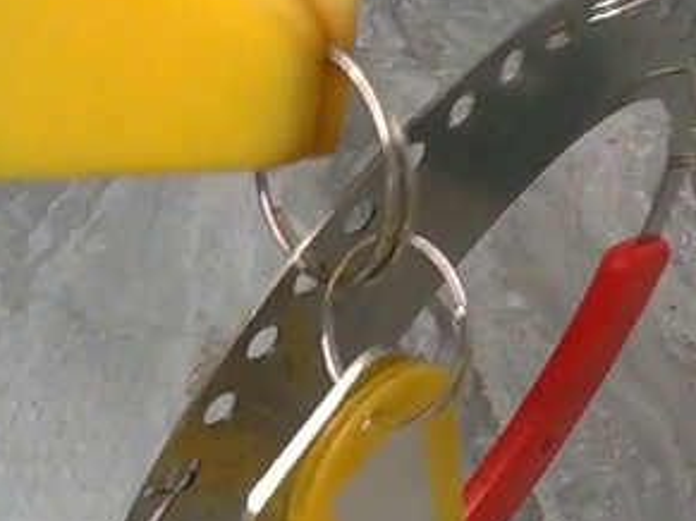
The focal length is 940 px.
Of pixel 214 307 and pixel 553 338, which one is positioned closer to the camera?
pixel 553 338

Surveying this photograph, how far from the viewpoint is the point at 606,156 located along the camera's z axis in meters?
0.588

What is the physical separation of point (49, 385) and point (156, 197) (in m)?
0.146

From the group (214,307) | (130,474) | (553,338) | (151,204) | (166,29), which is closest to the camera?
(166,29)

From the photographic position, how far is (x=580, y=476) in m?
0.404

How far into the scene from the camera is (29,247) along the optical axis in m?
0.540

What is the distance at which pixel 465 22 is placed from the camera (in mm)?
729

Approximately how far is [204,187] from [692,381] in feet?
0.998

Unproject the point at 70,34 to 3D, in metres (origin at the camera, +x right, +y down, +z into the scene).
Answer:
(-0.024, -0.020, 0.088)

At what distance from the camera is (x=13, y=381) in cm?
46.7

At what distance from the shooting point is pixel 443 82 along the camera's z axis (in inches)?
26.11

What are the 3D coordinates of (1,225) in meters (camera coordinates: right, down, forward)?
(-0.188, -0.019, 0.556)

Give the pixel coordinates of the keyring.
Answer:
(398, 192)

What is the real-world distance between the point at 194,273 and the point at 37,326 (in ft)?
0.263

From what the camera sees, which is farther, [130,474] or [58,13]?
[130,474]

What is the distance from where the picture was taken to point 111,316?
1.628 ft

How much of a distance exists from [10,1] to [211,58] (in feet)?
0.058

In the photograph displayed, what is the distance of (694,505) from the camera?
388mm
